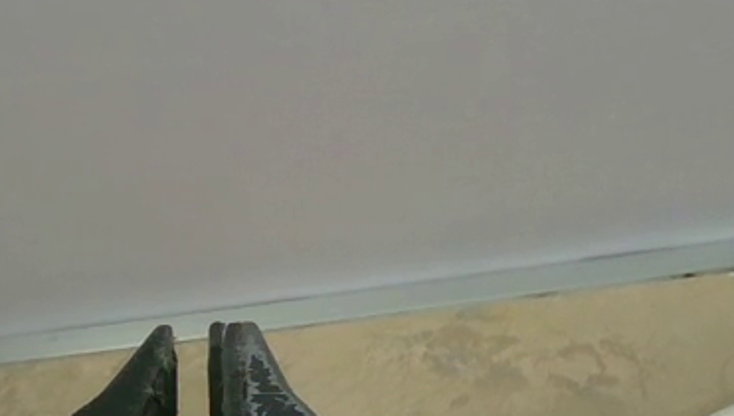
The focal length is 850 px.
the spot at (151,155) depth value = 47.2 cm
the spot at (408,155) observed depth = 50.6 cm
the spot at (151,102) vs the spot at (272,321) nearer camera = The spot at (151,102)
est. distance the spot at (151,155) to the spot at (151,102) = 4.1 cm
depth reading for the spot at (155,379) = 11.1 cm
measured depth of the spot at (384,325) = 57.5 cm
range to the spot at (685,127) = 52.8 cm
